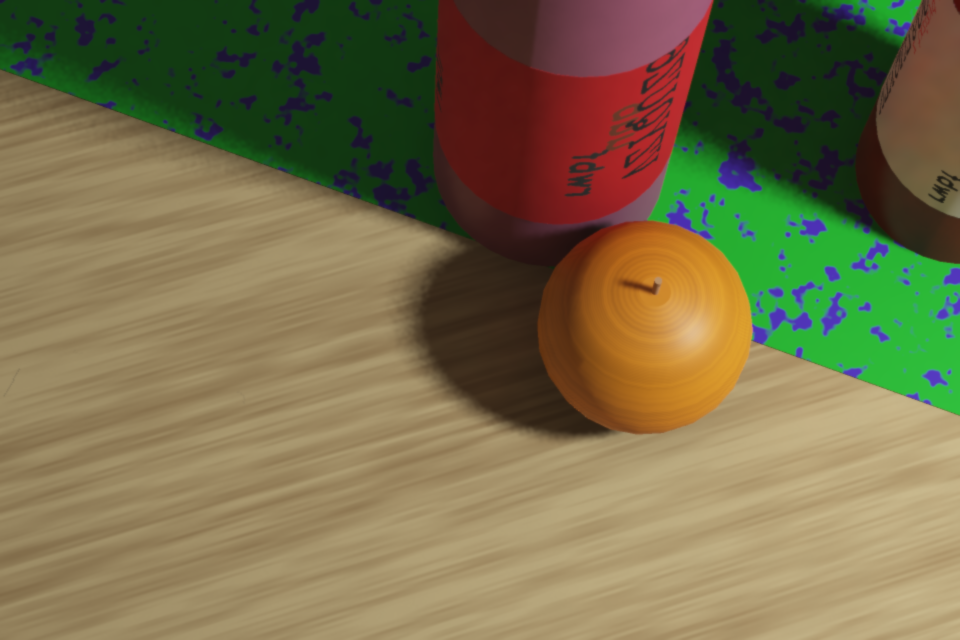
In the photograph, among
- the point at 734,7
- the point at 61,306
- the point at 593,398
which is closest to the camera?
the point at 593,398

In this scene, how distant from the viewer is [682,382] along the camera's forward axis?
2.468ft

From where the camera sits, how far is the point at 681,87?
73.0 cm

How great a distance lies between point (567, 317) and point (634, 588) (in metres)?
0.103

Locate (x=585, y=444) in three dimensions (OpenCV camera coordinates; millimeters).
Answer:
(38, 45, 804)

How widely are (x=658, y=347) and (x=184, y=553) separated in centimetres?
18.3

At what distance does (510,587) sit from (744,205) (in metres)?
0.172

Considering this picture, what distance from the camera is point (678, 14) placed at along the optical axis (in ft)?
2.177

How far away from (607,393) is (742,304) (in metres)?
0.057

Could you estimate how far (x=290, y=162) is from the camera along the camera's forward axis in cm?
83.8

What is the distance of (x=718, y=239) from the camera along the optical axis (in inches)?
32.81

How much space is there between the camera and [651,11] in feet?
2.135

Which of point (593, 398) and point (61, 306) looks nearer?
point (593, 398)

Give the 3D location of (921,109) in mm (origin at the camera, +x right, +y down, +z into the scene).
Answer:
(150, -72, 756)

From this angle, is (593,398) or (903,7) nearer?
(593,398)

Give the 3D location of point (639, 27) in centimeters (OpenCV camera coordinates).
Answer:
(4.7, -8.6, 65.7)

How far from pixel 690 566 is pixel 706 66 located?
19.8 cm

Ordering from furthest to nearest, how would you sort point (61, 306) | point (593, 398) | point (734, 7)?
point (734, 7), point (61, 306), point (593, 398)

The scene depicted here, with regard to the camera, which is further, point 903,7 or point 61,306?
point 903,7

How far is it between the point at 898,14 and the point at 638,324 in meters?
0.204

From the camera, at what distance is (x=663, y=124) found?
74.5cm

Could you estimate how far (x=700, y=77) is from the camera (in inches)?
33.74

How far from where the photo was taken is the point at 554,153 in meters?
0.735
